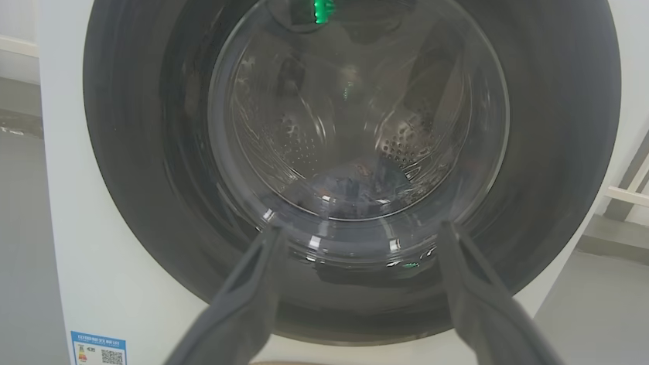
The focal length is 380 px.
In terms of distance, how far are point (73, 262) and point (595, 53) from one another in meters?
0.553

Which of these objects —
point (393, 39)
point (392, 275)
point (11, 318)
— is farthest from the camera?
point (11, 318)

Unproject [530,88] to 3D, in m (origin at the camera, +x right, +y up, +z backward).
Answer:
(0.181, 0.082, -0.306)

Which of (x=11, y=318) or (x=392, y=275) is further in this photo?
(x=11, y=318)

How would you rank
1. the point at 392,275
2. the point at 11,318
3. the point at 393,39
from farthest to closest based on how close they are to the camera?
the point at 11,318 → the point at 392,275 → the point at 393,39

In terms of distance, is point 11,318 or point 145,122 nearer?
point 145,122

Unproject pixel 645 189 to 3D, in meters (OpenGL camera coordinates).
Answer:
(0.922, -0.022, -0.960)

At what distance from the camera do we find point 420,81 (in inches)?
13.42

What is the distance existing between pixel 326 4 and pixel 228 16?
0.082 metres

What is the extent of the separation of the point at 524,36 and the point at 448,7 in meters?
0.067

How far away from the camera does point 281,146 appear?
0.386 meters

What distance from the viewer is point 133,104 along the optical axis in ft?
1.075

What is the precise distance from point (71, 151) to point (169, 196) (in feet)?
0.338

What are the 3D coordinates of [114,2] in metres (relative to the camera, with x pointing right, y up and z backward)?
(-0.155, 0.134, -0.289)

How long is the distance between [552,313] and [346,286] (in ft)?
2.445

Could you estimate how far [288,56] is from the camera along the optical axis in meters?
0.343

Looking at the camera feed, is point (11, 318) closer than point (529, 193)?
No

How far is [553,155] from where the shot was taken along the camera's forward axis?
0.324m

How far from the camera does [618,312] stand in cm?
90.5

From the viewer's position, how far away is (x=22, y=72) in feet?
3.604

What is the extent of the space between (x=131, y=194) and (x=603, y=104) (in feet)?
1.405

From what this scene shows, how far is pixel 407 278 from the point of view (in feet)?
1.310

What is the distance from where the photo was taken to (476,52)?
0.309 metres
